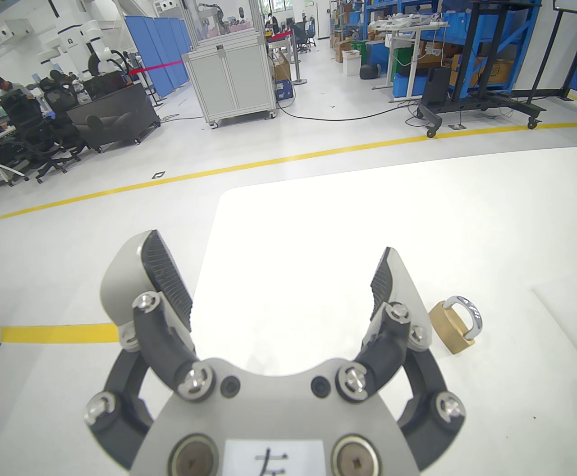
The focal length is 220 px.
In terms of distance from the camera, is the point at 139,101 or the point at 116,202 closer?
the point at 116,202

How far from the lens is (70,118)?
9.444 ft

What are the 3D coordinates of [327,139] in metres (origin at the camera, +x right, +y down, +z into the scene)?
(0.480, -1.011, 2.181)

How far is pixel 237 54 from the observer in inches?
95.34

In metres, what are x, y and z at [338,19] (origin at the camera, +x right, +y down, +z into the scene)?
(1.743, -6.556, 6.018)

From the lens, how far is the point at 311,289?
0.937 ft

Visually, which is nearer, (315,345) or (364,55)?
(315,345)

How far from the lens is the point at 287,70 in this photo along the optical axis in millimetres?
3313

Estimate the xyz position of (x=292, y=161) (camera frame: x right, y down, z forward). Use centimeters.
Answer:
(11.0, -70.4, 197.7)

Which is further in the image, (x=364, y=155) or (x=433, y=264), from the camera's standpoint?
(x=364, y=155)

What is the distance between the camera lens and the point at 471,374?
194mm

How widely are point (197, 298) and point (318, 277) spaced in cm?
17.2

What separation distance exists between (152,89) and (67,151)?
3.224 m

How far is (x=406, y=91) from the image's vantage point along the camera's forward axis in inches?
103.07

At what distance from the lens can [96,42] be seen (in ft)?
8.211

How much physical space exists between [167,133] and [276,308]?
3.842 m

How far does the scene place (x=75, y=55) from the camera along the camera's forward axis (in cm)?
260.1

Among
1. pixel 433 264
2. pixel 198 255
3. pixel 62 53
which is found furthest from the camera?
pixel 62 53

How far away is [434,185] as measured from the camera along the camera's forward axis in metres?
0.381

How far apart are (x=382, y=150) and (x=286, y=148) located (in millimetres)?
905

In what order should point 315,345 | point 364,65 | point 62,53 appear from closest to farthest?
point 315,345
point 62,53
point 364,65

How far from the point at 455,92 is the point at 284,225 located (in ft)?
8.432

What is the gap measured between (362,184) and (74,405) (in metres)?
1.450
